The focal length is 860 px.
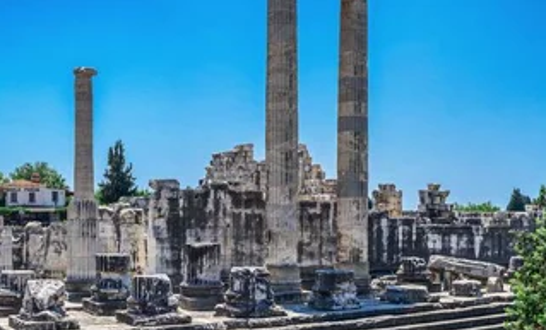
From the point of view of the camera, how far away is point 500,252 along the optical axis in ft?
113

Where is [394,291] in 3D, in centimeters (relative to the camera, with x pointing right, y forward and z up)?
(293, 2059, -306)

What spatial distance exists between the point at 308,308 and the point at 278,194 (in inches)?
139

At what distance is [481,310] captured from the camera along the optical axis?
20.7m

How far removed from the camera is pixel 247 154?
32.0 m

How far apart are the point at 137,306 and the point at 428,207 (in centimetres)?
2250

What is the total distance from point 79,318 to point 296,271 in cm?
582

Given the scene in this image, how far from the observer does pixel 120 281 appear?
64.5ft

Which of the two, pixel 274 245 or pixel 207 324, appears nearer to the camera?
pixel 207 324

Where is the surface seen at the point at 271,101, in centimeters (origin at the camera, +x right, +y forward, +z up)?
(-3, 2191, 159)

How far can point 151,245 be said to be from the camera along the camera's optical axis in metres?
24.5

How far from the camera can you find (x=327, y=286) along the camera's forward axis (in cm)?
1926

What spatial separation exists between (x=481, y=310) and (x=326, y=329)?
5041mm

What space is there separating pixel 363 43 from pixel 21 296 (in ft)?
35.4

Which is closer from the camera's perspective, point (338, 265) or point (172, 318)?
point (172, 318)

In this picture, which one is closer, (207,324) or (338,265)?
(207,324)

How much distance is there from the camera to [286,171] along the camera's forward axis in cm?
2186

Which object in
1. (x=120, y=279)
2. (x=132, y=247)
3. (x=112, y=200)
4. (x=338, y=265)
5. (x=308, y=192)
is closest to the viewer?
(x=120, y=279)

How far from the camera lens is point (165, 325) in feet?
53.6

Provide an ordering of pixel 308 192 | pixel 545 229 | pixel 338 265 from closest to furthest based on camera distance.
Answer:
1. pixel 545 229
2. pixel 338 265
3. pixel 308 192

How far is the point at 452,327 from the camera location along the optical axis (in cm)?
1947

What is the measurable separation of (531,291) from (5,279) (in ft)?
39.0

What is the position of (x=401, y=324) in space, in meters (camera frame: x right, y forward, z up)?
(2.84, 18.87, -3.53)
